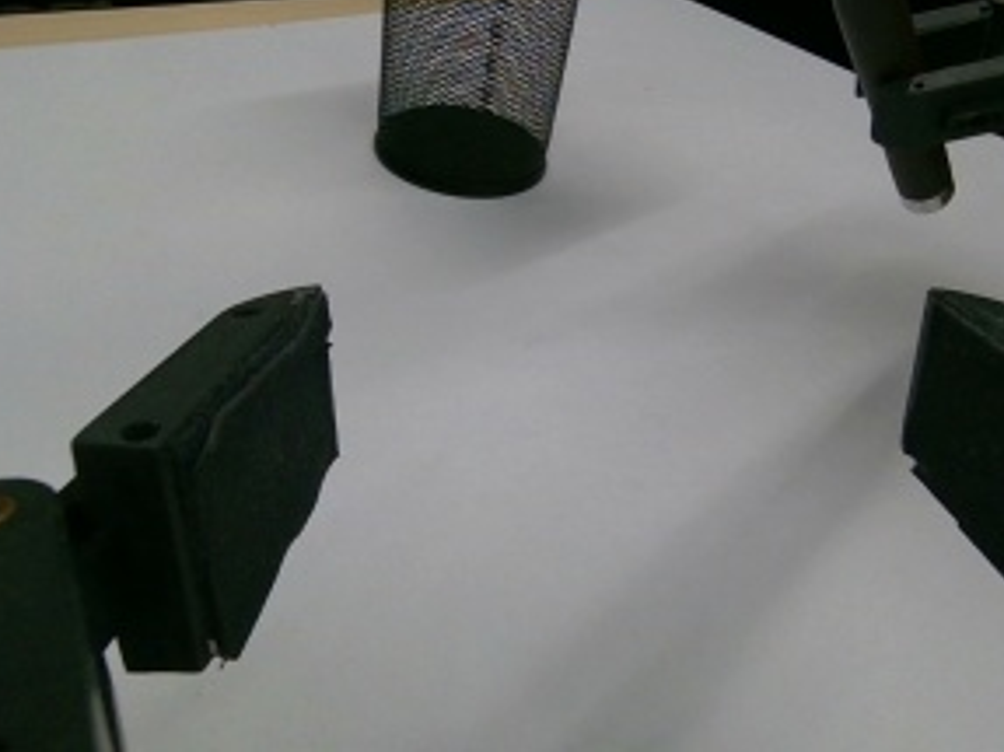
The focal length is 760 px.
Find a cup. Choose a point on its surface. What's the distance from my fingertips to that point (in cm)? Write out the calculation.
Where the fingertips would meet: at (641, 346), depth ≈ 11.2 cm
Cup: at (474, 54), depth ≈ 30.2 cm
Ahead = object depth - fingertip depth = 30.2 - 11.2 = 19.0 cm
Right of the fingertips ≈ -4.9 cm
Down from the fingertips ≈ -11.3 cm
Total distance = √(ahead² + right² + down²) = √(19.0² + (-4.9)² + (-11.3)²) = 22.6 cm
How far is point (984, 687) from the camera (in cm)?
20.2
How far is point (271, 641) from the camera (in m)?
0.174
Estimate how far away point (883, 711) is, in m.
0.191
